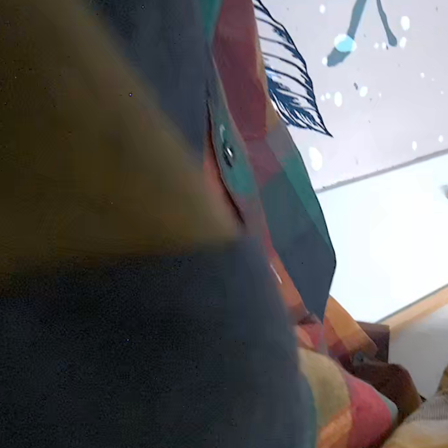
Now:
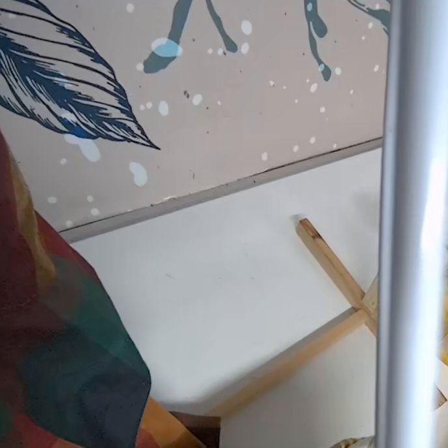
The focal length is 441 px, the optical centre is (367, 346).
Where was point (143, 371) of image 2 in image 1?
[330, 246]
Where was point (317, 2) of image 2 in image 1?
out of view
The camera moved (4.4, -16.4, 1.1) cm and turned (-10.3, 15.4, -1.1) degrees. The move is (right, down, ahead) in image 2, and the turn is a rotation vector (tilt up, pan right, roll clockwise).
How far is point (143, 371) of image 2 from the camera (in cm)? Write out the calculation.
In image 1: (330, 246)
Lens distortion: small, but non-square pixels can throw off triangulation
Estimated depth ≈ 33.7 cm
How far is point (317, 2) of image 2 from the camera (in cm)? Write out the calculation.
In image 1: out of view, so can't triangulate
Estimated depth ≈ 49.3 cm
